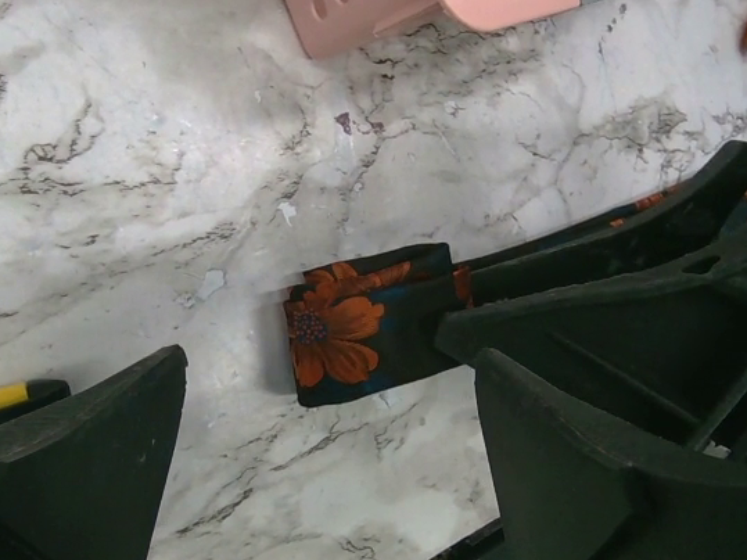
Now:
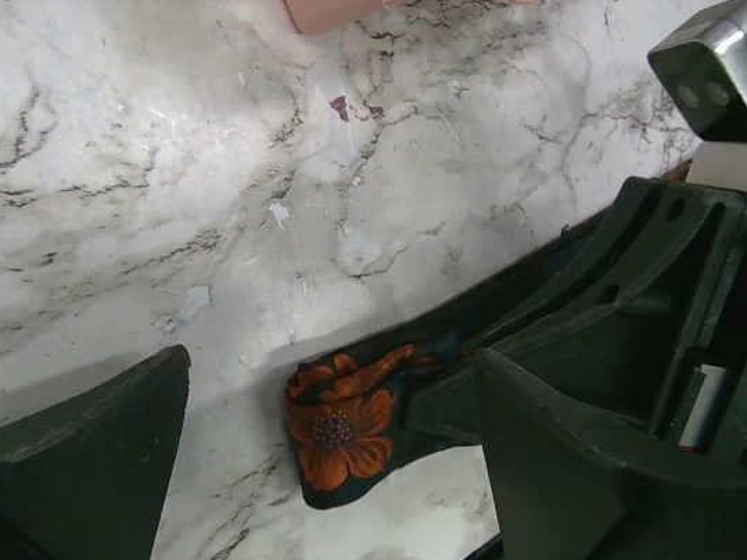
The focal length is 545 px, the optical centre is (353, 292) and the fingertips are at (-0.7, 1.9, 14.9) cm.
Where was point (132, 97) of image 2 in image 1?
[165, 109]
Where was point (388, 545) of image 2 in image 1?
[381, 521]
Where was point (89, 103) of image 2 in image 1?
[130, 113]
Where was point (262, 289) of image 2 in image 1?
[270, 276]
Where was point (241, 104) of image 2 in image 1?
[257, 117]
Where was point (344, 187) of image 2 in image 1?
[346, 192]
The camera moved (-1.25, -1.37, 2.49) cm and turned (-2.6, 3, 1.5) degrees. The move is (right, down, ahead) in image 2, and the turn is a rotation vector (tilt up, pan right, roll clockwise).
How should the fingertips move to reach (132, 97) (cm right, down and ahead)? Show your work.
Same point in image 1: (165, 109)
Lens distortion: small
With the camera's turn undone = (165, 109) rotated by (2.6, -3, -1.5) degrees = (124, 83)
Shift in y = 83 - 97 = -14 px
Pixels from centre = 83 - 292 = -209 px
Depth = (focal length · move down - pixels from centre · move ahead) / shift = (545 · (-1.37) - (-209) · 2.49) / (-14) = (-746.65 - (-520.41)) / (-14) = -226.24 / (-14) = 16.2 cm
Right of the camera = (x - centre x) · depth / focal length = (132 - 353) · 16.2 / 545 = -6.6 cm
Down from the camera = (y - centre y) · depth / focal length = (97 - 292) · 16.2 / 545 = -5.8 cm
Offset = (right, down, depth) - fingertips = (-6.6, -5.8, 16.2) - (-0.7, 1.9, 14.9) = (-5.9, -7.7, 1.3) cm
If I closed now, would that point be between the fingertips? no
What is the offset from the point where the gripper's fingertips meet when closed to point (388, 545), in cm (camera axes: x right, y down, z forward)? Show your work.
Same point in image 1: (381, 521)
Lens distortion: small
With the camera's turn undone = (381, 521) rotated by (2.6, -3, -1.5) degrees = (358, 492)
Shift in y = 492 - 545 = -53 px
Pixels from centre = 492 - 292 = 200 px
Depth = (focal length · move down - pixels from centre · move ahead) / shift = (545 · (-1.37) - 200 · 2.49) / (-53) = (-746.65 - 498) / (-53) = -1244.65 / (-53) = 23.5 cm
Right of the camera = (x - centre x) · depth / focal length = (388 - 353) · 23.5 / 545 = 1.5 cm
Down from the camera = (y - centre y) · depth / focal length = (545 - 292) · 23.5 / 545 = 10.9 cm
Offset = (right, down, depth) - fingertips = (1.5, 10.9, 23.5) - (-0.7, 1.9, 14.9) = (2.2, 9.0, 8.6) cm
If I closed now, would that point be between the fingertips? no
